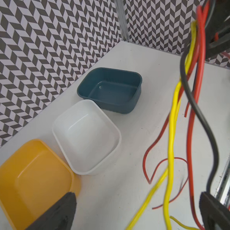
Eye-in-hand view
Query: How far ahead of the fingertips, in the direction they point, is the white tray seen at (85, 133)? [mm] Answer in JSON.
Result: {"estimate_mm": 357}
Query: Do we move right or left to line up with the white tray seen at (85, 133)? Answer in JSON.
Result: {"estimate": "left"}
